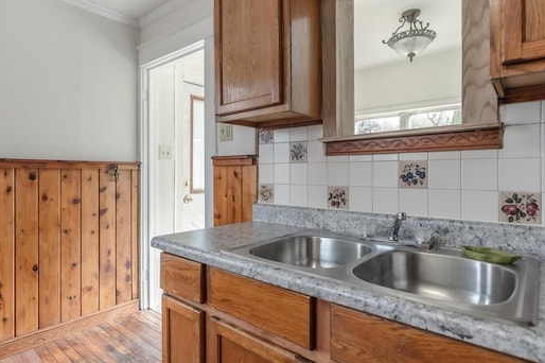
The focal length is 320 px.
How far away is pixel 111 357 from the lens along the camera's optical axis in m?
1.96

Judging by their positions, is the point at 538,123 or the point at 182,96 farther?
the point at 182,96

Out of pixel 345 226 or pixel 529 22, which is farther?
pixel 345 226

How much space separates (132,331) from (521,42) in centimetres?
258

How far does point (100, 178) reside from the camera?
2374 mm

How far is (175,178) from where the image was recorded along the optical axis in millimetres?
2816

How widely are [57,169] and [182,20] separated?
1.33 m

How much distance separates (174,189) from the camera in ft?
9.21

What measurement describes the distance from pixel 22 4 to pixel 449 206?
267cm

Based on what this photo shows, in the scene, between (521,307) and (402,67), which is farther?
(402,67)

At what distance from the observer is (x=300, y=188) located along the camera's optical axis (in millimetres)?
1613

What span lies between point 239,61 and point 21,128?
156cm

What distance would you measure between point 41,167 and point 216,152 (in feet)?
3.74

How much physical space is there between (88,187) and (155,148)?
577mm

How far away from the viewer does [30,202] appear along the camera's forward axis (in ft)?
6.69

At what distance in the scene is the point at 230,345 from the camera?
3.47 ft

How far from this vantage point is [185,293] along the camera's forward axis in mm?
1207

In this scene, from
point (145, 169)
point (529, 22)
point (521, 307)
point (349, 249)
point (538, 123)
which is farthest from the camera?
point (145, 169)

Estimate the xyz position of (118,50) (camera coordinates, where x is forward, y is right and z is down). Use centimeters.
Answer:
(249, -120, -102)

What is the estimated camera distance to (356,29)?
4.91ft

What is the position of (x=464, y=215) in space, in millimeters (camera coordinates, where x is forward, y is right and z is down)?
(1172, 689, 122)

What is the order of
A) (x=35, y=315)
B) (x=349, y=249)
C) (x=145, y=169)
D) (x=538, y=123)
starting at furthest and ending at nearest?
(x=145, y=169) → (x=35, y=315) → (x=349, y=249) → (x=538, y=123)

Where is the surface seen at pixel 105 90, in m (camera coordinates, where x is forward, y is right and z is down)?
(2.42, -1.26, -0.69)
